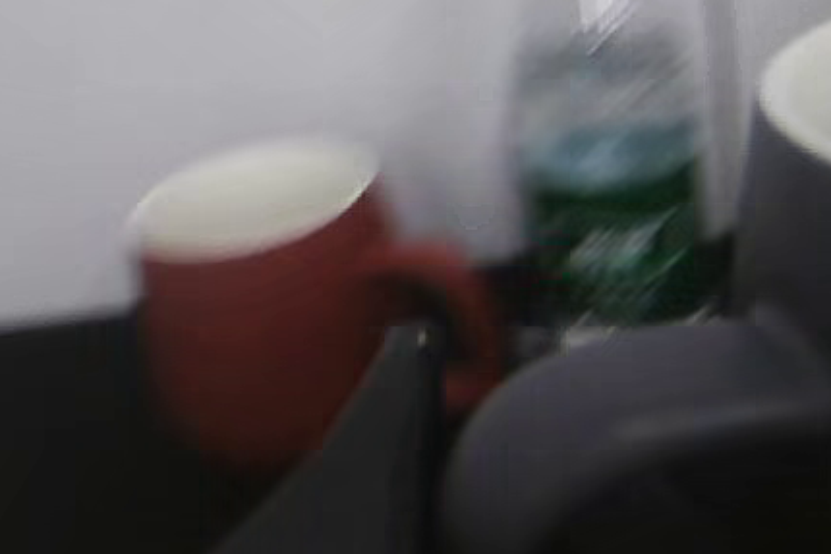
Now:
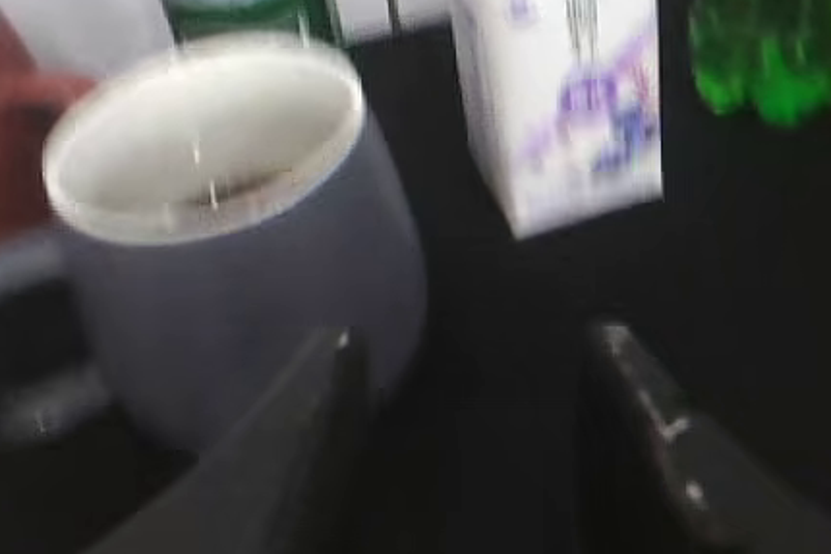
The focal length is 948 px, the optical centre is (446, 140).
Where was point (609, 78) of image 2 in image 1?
out of view
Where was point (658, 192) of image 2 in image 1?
out of view
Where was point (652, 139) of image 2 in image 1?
out of view
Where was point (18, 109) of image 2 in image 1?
[379, 273]
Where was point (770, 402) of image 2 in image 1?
out of view
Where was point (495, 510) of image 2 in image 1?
out of view
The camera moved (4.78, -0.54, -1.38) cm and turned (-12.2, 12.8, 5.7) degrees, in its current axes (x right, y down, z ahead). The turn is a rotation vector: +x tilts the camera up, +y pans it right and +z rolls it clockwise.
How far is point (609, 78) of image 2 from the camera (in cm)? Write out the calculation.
In image 1: out of view, so can't triangulate
Depth by eye ≈ 27.4 cm
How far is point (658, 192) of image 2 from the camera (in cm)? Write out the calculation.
In image 1: out of view, so can't triangulate
Depth by eye ≈ 30.4 cm
